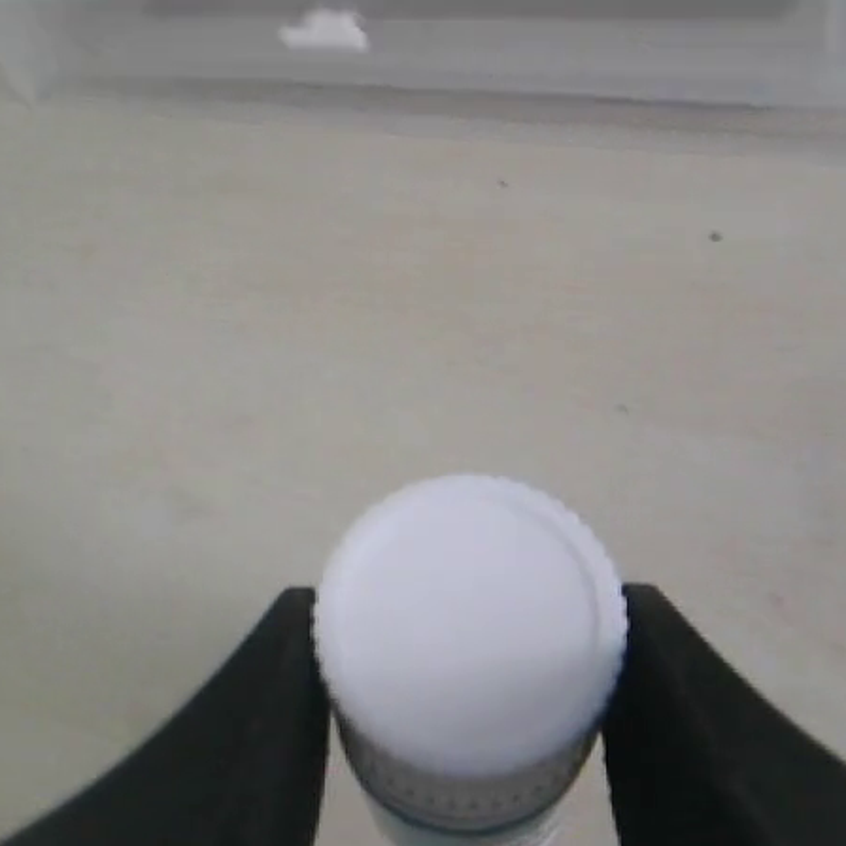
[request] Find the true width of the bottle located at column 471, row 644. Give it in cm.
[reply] 3.2 cm.
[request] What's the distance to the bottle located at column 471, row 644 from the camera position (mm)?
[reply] 96 mm.
